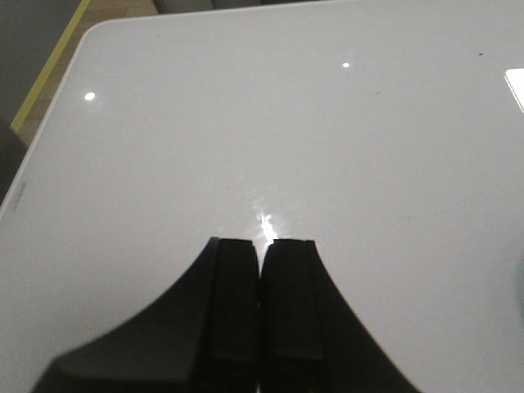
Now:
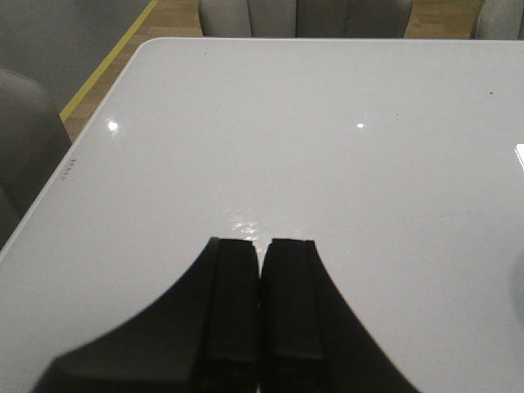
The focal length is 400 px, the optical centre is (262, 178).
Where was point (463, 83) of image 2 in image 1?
[451, 44]
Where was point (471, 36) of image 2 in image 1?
out of view
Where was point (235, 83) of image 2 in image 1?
[196, 69]
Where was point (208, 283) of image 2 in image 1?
on the gripper
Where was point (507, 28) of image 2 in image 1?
out of view
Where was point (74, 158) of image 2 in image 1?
[23, 183]
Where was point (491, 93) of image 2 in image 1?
[483, 54]
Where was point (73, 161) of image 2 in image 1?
[22, 187]
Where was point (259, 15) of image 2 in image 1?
out of view
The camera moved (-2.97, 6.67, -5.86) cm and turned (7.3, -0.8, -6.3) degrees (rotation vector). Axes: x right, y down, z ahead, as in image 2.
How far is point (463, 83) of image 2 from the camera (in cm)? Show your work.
Same point in image 1: (451, 44)
Lens distortion: small
With the camera's turn undone = (451, 44) rotated by (-7.3, 0.8, 6.3) degrees = (463, 119)
Parallax in y = 119 − 83 = 36 px
Pixels from centre = 119 − 178 = -59 px
Depth = (focal length × move down − pixels from centre × move ahead) ÷ parallax = (400 × 6.67 − (-59) × (-5.86)) ÷ 36 = (2668 − 345.74) ÷ 36 = 2322.26 ÷ 36 = 64.5 cm
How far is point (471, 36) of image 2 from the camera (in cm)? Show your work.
Same point in image 1: out of view, so can't triangulate
Estimated depth ≈ 83.9 cm
